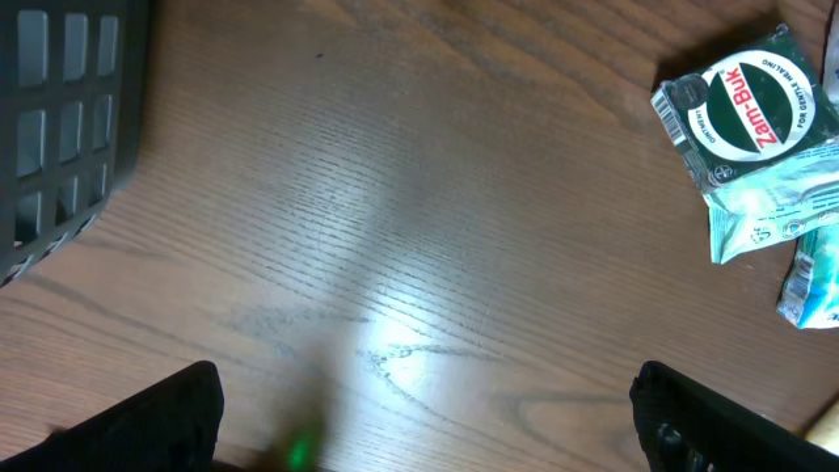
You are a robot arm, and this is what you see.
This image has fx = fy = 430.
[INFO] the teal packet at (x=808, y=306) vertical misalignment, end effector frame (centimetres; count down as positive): 8
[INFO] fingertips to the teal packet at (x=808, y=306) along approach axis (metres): 0.15
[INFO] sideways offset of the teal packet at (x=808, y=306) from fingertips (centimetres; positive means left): -24
